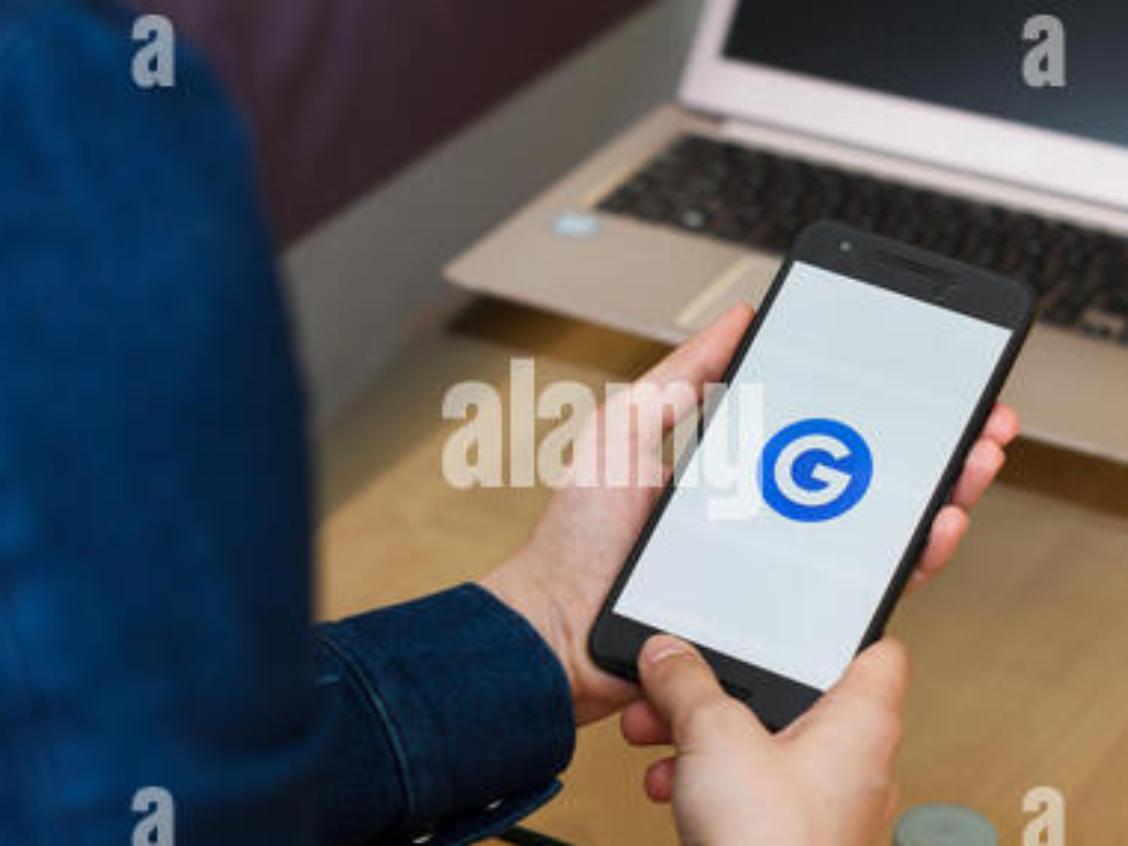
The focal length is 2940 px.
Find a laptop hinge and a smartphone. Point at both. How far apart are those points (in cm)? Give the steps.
Laptop hinge: at (992, 191), depth: about 112.5 cm
Smartphone: at (820, 467), depth: about 86.2 cm
Difference in the image plane: about 13.7 cm
Depth difference = 112.5 - 86.2 = 26.3 cm
Total distance = sqrt(difference in the image plane^2 + depth difference^2) = sqrt(13.7^2 + 26.3^2) = 29.7 cm
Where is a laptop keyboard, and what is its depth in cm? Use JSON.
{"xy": [945, 227], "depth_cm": 110.0}
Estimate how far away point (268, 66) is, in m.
1.245
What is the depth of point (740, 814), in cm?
73.8
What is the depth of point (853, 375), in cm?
86.9
